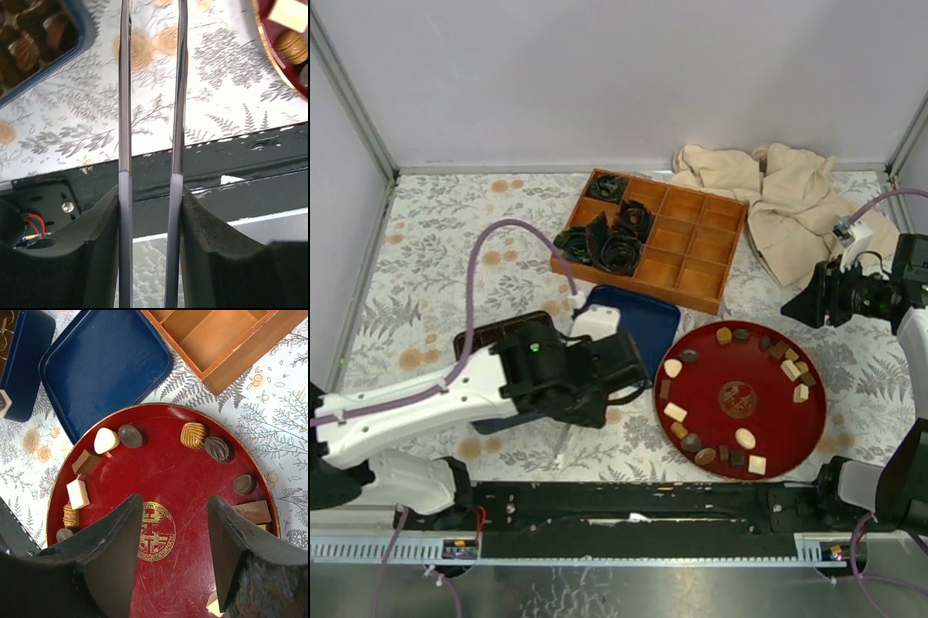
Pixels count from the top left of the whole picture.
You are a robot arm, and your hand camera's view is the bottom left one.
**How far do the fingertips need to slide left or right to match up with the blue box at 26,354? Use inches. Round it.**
Left: 9in.

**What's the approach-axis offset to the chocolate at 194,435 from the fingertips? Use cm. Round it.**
~14cm.

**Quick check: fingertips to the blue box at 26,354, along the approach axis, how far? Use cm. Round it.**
~32cm.

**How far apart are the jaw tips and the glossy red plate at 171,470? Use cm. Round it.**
~18cm.

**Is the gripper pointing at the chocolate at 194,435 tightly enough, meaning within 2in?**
No.

